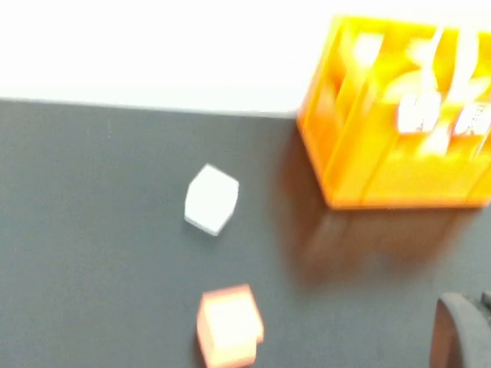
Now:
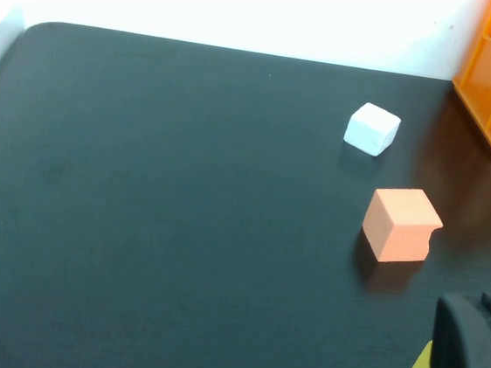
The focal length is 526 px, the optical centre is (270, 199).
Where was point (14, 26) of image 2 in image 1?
out of view
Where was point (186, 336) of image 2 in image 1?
out of view
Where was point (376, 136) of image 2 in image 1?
[213, 214]
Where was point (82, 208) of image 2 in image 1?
out of view
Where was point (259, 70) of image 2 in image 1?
[93, 129]
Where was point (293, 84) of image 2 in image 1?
[132, 144]
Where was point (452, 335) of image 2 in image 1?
on the gripper
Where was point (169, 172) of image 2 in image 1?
out of view
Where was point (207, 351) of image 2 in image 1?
out of view
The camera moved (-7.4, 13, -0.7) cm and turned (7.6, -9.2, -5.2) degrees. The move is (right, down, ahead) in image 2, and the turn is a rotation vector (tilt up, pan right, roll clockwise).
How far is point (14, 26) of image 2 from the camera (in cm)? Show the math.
Same point in image 1: out of view, so can't triangulate
Depth by eye ≈ 55.3 cm
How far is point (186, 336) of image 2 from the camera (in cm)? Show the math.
Same point in image 1: out of view, so can't triangulate
Depth by eye ≈ 30.3 cm
